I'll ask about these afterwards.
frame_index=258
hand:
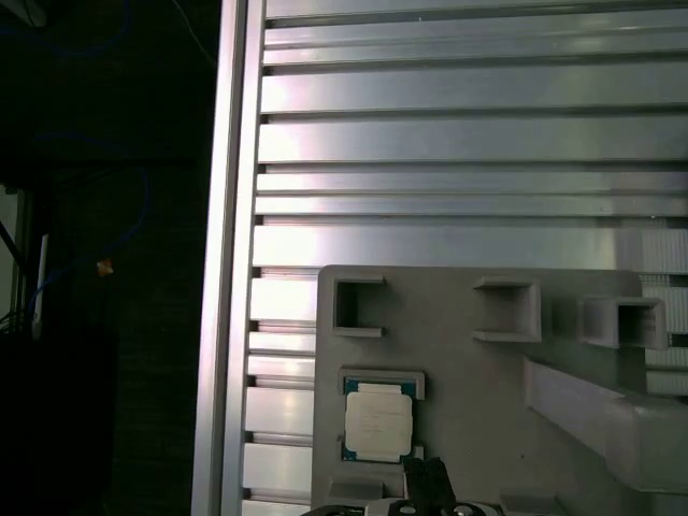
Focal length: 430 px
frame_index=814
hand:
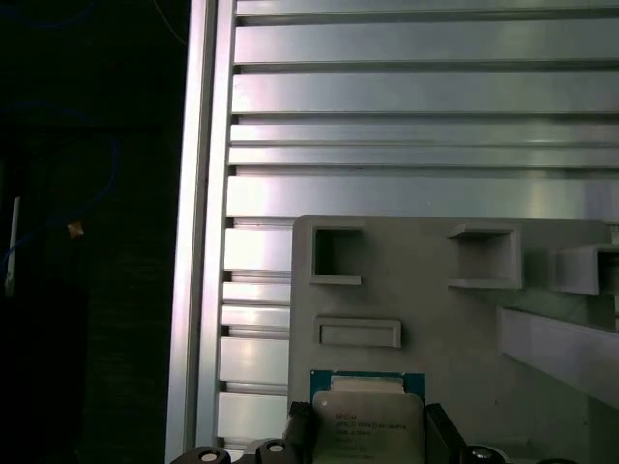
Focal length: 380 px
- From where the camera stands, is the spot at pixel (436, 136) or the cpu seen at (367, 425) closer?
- the cpu seen at (367, 425)
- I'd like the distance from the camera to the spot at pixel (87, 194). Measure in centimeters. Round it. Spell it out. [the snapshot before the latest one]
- one hundred twenty-two centimetres
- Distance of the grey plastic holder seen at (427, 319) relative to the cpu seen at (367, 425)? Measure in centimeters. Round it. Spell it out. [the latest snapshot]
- fifteen centimetres
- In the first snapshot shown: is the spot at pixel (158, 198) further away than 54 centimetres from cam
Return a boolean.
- true
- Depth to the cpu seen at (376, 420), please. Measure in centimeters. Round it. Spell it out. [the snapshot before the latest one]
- twenty-seven centimetres
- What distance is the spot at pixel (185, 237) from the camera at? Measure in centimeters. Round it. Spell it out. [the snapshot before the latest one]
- one hundred eighteen centimetres
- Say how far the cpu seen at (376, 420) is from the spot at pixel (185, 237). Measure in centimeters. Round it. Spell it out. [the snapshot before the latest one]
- one hundred three centimetres
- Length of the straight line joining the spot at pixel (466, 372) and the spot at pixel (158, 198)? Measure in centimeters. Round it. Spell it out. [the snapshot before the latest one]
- one hundred thirteen centimetres
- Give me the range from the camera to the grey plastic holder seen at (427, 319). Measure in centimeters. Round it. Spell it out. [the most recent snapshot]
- twenty-six centimetres
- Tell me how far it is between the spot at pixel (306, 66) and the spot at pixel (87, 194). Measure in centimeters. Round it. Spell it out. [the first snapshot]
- one hundred fifteen centimetres
